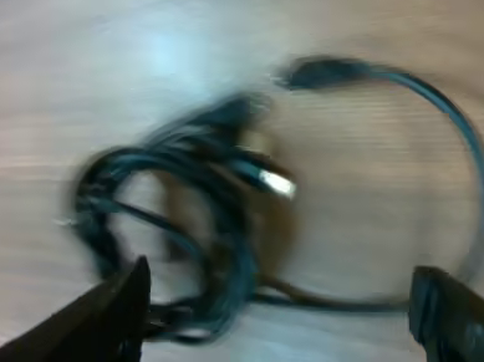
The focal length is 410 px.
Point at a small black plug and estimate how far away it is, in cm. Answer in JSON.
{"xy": [319, 71], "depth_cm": 21.2}
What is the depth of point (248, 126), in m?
0.231
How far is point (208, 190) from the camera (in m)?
0.228
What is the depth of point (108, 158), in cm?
25.1
